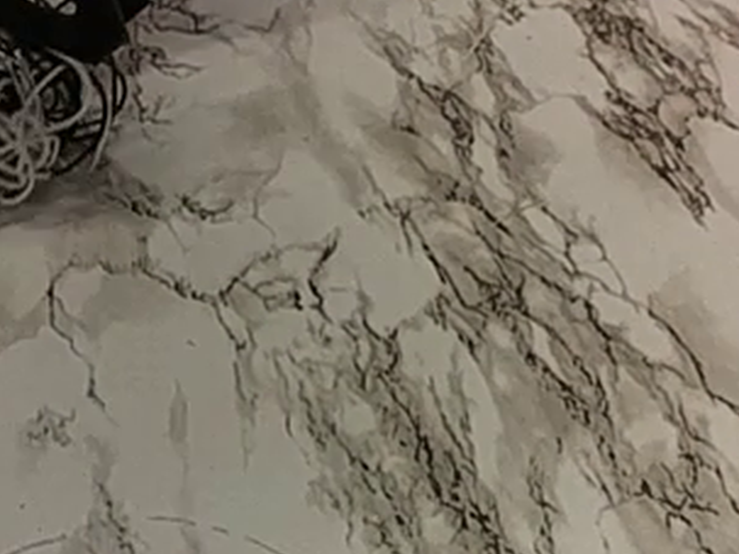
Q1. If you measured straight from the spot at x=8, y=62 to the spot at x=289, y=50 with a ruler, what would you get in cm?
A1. 11.7

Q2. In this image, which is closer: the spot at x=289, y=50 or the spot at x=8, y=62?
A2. spot at x=8, y=62

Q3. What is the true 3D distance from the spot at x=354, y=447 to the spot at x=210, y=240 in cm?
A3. 9.1

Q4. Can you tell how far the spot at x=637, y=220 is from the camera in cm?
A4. 29.2

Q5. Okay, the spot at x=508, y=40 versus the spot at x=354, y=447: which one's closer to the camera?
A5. spot at x=354, y=447

